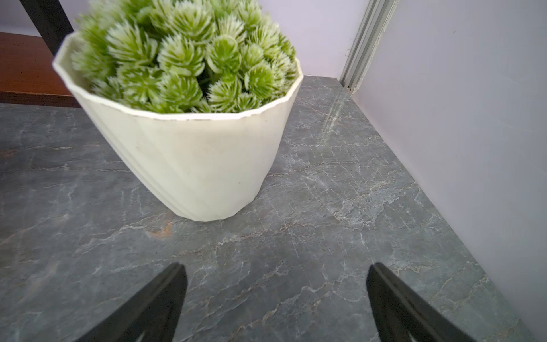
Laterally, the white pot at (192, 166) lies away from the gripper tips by 0.046 m left.
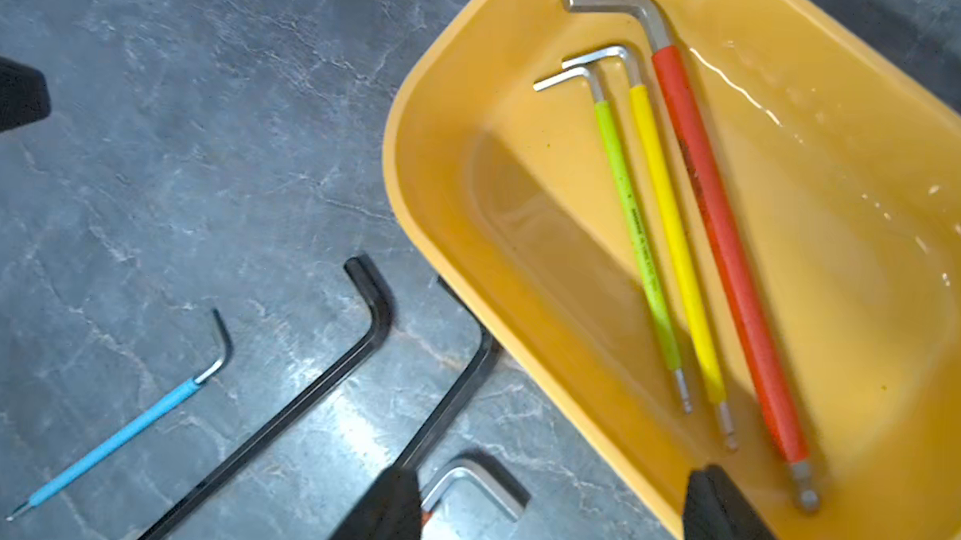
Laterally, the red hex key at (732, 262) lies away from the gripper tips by 0.081 m right.
